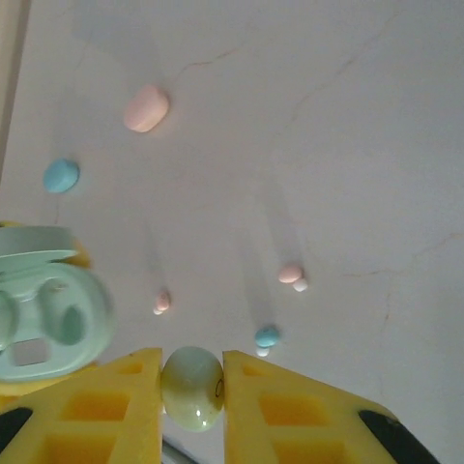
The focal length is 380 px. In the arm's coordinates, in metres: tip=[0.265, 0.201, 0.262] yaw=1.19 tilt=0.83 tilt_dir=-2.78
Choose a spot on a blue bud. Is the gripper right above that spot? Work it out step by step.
Blue bud: at (267, 336)
Going straight down, the gripper lands at: (193, 368)
Error right in the image ~ -0.095 m, after correcting for the viewing angle (in raw pixels, the point is right of the landing spot)
Error up in the image ~ -0.031 m, after correcting for the viewing angle (in raw pixels, the point is above the landing spot)
Image right, in the arm's axes = (cos(yaw), sin(yaw)) = (cos(1.19), sin(1.19)) = (0.372, 0.928)
Image up, in the arm's axes = (-sin(yaw), cos(yaw)) = (-0.928, 0.372)
Move = error right * image right + error up * image up = -0.095 * (0.372, 0.928) + (-0.031) * (-0.928, 0.372) = (-0.007, -0.100) m
Target = tip + move = (0.265, 0.201) + (-0.007, -0.100) = (0.258, 0.101) m
Length of the move = sqrt((-0.007)**2 + (-0.100)**2) = 0.100 m
Lined up (within 0.02 m)? 0.100 >= 0.02, so no
